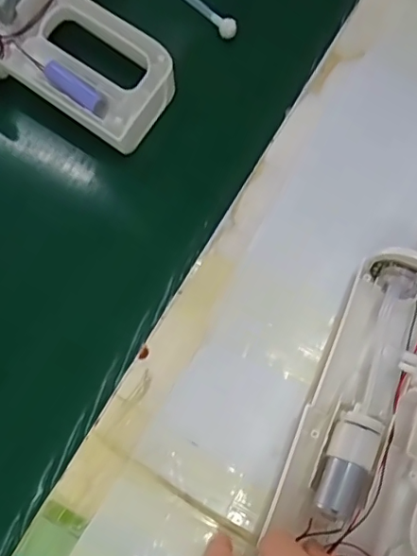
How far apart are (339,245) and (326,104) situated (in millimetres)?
118

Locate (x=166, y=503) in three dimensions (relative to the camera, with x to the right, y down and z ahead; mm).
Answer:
(-25, 135, 300)

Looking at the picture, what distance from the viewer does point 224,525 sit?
29.5 centimetres

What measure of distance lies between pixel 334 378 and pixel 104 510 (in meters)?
0.160

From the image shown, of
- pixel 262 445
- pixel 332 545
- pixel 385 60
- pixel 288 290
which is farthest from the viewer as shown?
pixel 385 60

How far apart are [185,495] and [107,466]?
5.1cm

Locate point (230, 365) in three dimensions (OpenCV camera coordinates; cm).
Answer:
(1.4, 5.7, 33.5)

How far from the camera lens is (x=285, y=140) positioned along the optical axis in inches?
15.99

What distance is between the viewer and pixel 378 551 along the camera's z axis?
27.1cm

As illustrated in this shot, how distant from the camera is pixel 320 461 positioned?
0.939 feet

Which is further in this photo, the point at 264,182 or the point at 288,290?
the point at 264,182

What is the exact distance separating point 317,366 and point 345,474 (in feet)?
0.256

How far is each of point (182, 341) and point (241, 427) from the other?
6.7 centimetres

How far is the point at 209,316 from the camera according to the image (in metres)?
0.347

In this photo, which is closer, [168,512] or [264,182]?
[168,512]

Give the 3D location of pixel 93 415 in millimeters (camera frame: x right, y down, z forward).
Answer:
(-76, 91, 342)

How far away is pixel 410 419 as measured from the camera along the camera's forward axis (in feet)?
0.986

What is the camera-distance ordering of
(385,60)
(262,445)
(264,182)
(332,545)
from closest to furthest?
(332,545) < (262,445) < (264,182) < (385,60)

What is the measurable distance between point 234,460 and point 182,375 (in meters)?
0.063

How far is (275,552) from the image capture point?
9.14 inches

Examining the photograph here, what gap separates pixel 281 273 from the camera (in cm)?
36.1

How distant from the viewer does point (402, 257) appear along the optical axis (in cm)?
31.2
